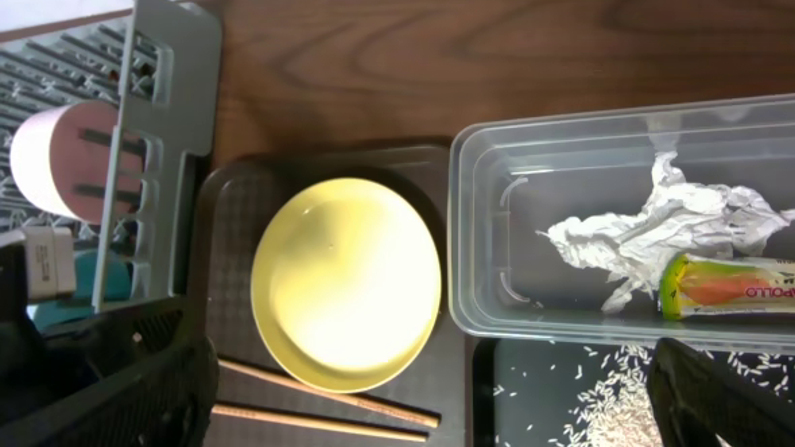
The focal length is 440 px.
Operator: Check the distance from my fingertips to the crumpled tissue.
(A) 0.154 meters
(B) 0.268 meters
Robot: B
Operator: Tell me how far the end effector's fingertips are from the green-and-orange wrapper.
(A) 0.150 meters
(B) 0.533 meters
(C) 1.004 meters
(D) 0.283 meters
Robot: D
